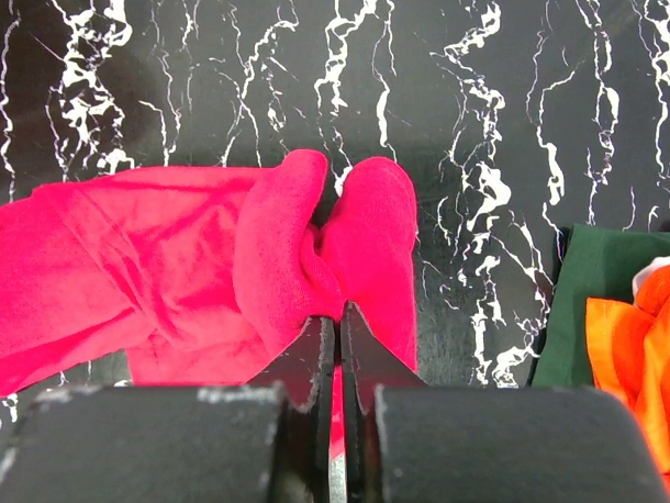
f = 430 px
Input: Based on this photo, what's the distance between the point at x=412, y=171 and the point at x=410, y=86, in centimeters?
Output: 7.5 cm
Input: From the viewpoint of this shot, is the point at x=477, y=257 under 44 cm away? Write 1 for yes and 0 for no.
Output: 1
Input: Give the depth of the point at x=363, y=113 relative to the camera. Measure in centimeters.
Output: 36.3 cm
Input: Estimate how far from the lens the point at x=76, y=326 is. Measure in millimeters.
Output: 330 mm
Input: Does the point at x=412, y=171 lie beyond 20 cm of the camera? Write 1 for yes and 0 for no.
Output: 1
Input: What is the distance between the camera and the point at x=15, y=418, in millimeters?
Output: 341 mm
